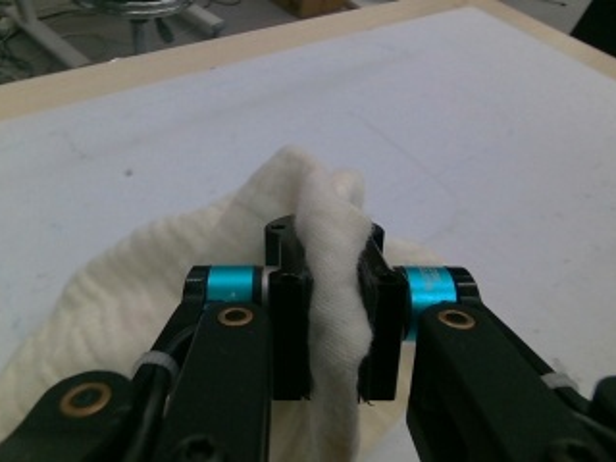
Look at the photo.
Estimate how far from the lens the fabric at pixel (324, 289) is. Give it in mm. 88
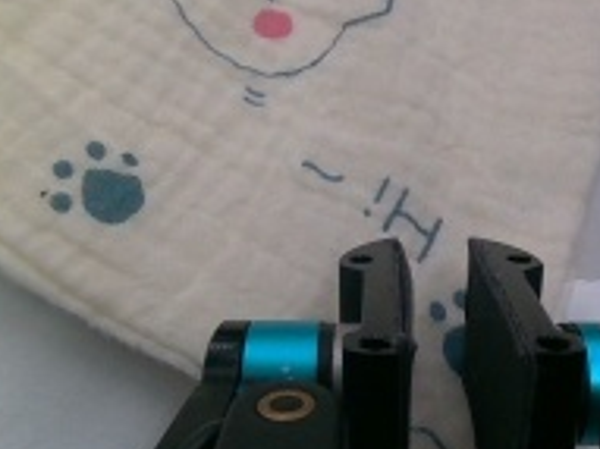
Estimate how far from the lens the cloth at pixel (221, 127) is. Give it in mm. 135
